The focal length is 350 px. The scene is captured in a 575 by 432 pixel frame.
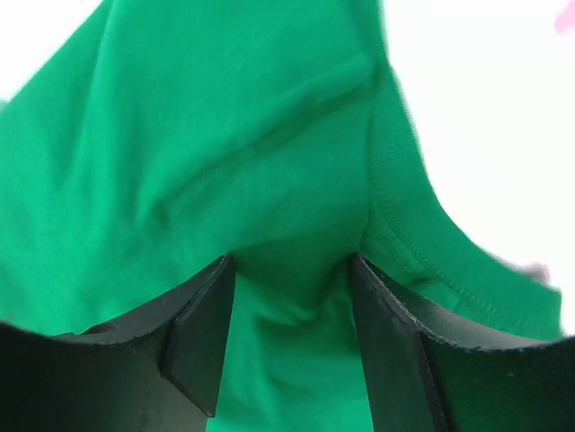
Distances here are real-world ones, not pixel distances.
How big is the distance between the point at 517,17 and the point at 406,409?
124 millimetres

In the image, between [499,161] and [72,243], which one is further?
[72,243]

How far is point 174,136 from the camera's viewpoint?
0.133 metres

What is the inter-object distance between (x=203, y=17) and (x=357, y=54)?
5.4cm

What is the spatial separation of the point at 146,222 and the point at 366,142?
0.092 metres

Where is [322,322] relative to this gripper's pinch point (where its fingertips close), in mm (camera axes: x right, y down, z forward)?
(13, 25, 2)

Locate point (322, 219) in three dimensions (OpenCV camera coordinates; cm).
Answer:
(1.1, -0.1, 13.5)

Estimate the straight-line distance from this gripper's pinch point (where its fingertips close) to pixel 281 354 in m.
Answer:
0.041

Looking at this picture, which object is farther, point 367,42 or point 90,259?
point 90,259

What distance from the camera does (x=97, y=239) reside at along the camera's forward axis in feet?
0.483

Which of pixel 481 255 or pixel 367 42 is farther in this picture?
pixel 481 255

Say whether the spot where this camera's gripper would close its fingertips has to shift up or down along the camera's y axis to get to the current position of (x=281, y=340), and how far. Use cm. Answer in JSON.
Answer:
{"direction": "down", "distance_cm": 3.4}

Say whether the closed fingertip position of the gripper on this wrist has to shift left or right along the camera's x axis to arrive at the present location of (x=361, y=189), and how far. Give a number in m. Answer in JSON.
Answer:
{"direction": "right", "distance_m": 0.026}

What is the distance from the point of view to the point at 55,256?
15.4 cm

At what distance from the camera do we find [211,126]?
12.9 cm

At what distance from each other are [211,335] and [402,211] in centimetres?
8.2

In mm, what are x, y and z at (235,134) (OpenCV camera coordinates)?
(-21, -32, 128)

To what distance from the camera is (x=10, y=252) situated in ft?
0.517

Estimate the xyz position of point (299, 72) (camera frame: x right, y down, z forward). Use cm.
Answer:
(0.2, -5.1, 12.1)

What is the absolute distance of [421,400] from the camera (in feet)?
0.220

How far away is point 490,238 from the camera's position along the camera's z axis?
0.139m

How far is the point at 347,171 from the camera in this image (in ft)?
0.428

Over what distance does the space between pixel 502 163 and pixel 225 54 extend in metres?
0.108

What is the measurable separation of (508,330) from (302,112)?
0.122 metres

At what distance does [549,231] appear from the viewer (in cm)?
13.5
